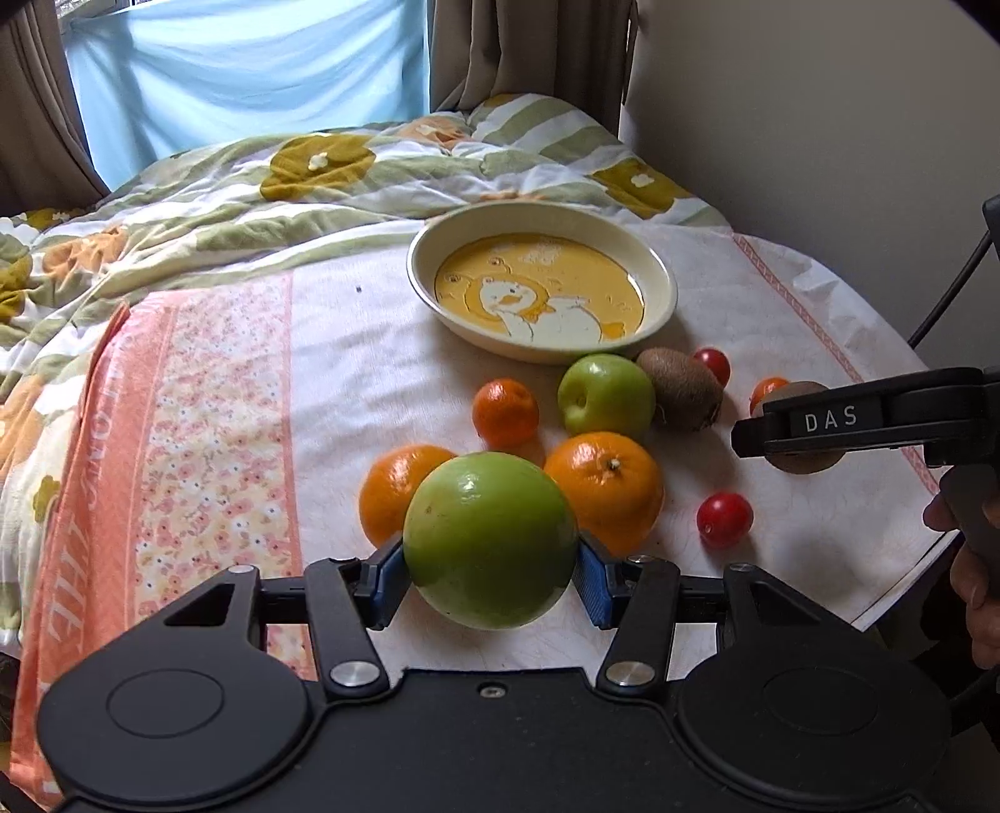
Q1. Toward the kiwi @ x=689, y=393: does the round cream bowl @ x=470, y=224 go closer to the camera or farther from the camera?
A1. Closer.

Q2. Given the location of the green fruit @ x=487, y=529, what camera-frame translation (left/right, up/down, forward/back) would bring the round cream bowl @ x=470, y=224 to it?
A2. Right 0.7 in, down 8.0 in, back 10.2 in.

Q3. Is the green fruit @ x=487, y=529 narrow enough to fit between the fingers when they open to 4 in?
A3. Yes.

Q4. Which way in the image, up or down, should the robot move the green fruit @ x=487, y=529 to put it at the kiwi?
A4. Up.

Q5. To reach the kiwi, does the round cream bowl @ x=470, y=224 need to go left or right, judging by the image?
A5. Right.

